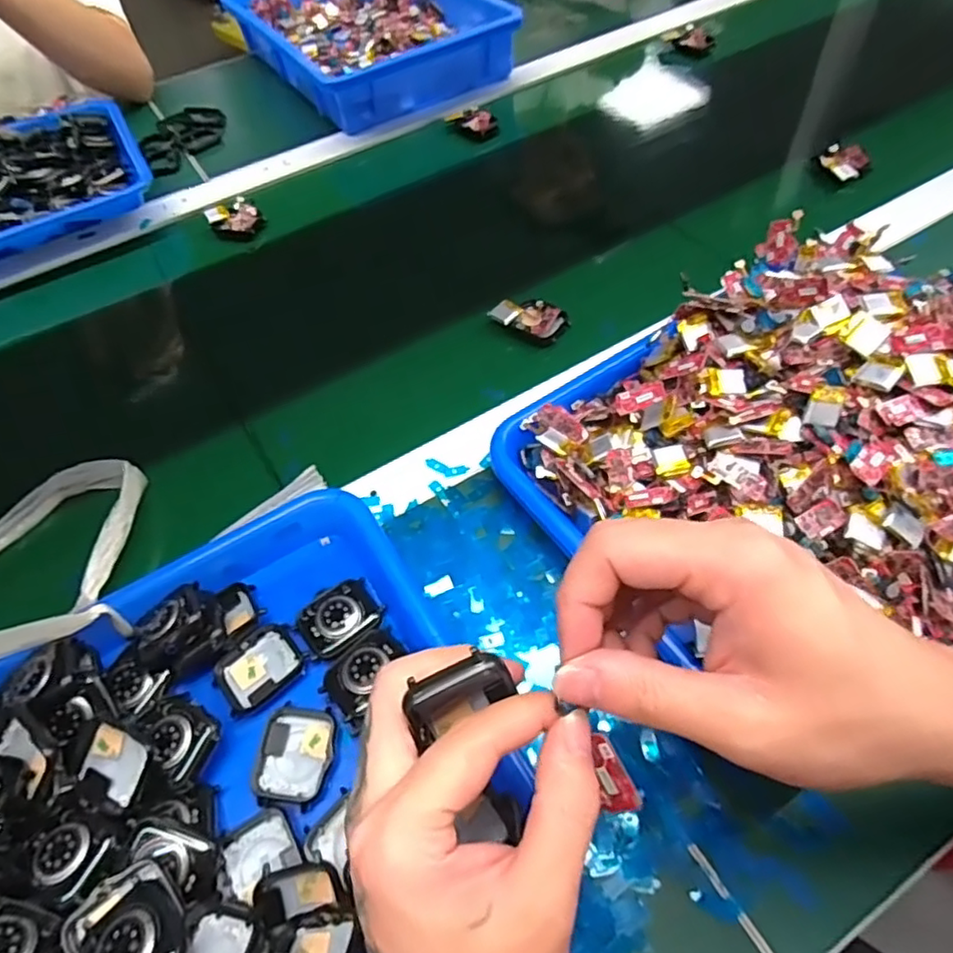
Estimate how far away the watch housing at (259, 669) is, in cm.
34.6
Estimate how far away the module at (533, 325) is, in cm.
50.1
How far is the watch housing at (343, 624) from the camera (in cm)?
35.7
